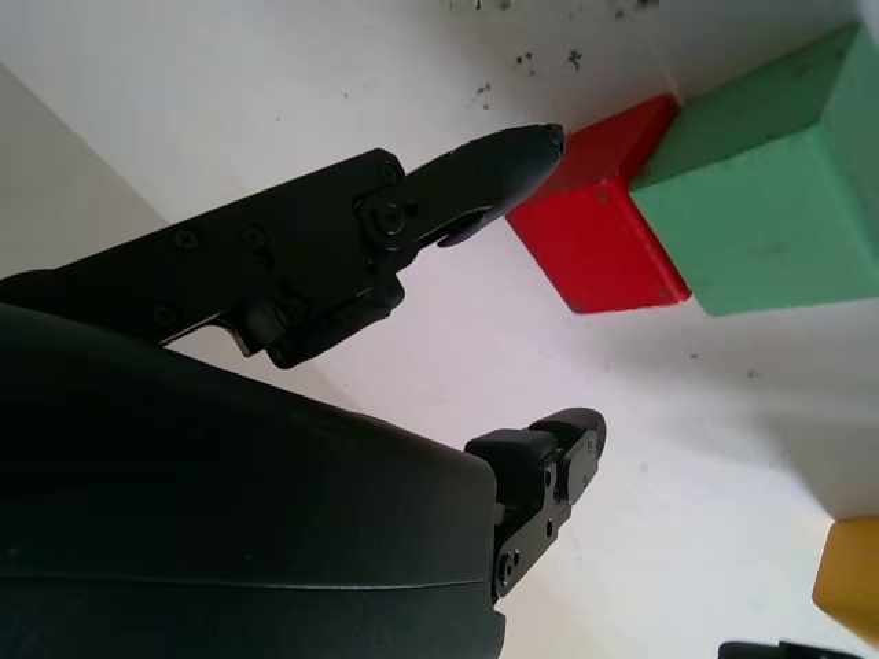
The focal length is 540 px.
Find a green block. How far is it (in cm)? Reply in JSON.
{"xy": [758, 188], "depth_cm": 12.2}
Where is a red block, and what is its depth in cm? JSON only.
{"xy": [581, 225], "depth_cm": 16.6}
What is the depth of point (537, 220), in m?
0.174
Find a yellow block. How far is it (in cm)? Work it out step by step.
Location: (846, 584)
Edge pixels: (846, 521), (846, 625)
Size in the image = 625 - 521 = 104 px
Physical size ≈ 4.8 cm
Distance from the camera = focal length × physical size / size in the image = 540 × 4.8 / 104 = 24.9 cm
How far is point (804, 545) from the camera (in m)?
0.303
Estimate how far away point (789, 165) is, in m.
0.115
